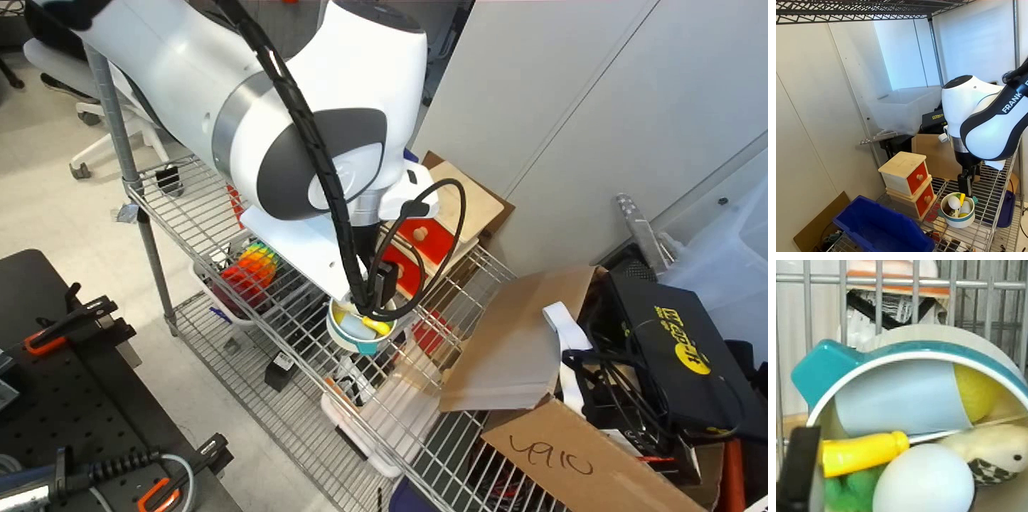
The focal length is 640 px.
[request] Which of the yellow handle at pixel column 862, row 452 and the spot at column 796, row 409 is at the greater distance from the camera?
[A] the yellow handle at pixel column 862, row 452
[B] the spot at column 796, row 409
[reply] B
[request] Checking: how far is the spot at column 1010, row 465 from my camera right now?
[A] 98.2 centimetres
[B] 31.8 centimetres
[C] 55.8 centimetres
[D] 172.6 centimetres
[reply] B
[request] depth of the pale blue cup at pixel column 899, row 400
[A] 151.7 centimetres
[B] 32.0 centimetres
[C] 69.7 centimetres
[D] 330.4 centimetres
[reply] B
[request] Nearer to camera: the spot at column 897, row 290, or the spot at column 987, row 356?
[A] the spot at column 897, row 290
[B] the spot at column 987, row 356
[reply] B
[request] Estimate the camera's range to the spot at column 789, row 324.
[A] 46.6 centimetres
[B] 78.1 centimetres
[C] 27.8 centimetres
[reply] B
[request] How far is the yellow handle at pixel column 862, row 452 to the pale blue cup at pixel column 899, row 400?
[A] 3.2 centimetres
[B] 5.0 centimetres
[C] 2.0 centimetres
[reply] A
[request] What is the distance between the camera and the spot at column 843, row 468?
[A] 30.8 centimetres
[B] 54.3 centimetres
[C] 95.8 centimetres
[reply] A
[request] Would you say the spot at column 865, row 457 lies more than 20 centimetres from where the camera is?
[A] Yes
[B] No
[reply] A
